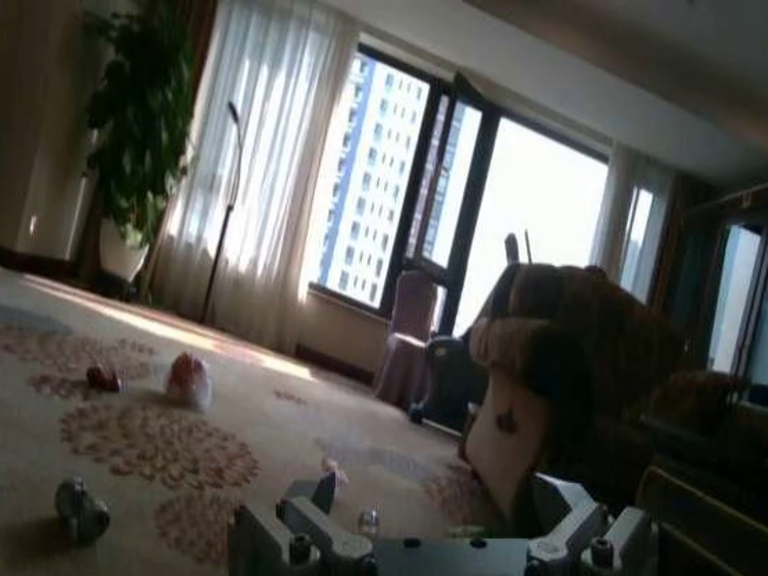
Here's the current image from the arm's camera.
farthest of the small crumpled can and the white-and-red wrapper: The white-and-red wrapper.
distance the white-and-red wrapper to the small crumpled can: 0.9 metres.
